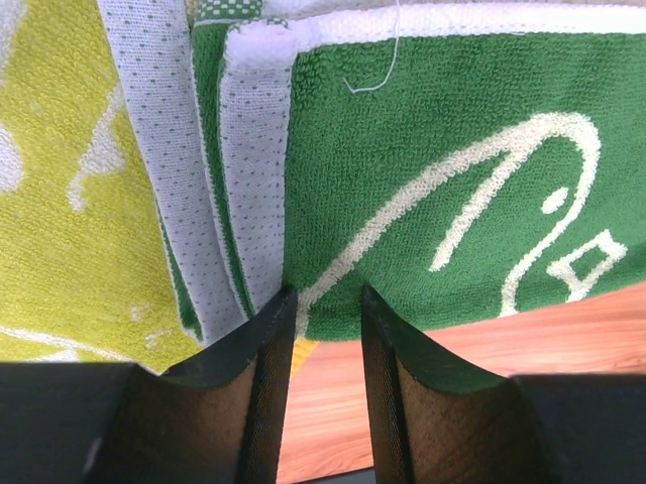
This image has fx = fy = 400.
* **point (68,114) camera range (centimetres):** 9.8
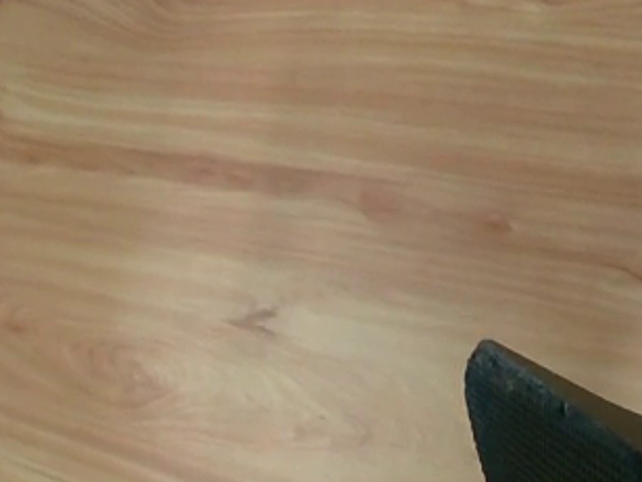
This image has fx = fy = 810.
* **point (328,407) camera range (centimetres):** 34.5
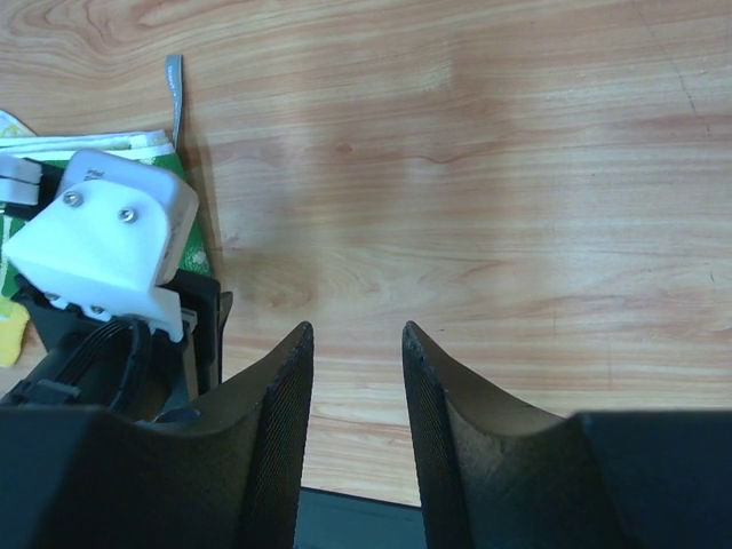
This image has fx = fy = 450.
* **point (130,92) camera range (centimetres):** 30.9
